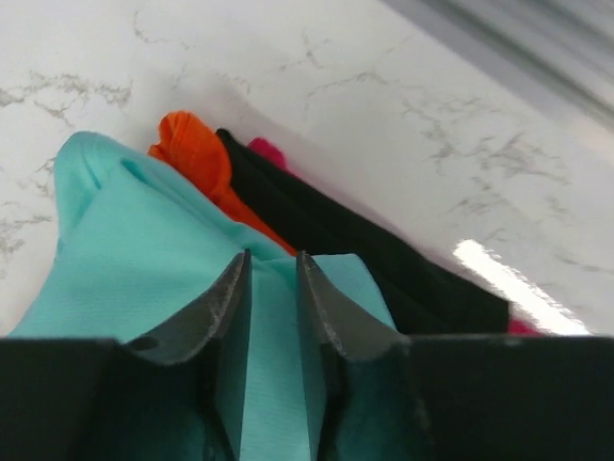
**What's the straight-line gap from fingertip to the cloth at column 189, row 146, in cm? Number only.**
8.3

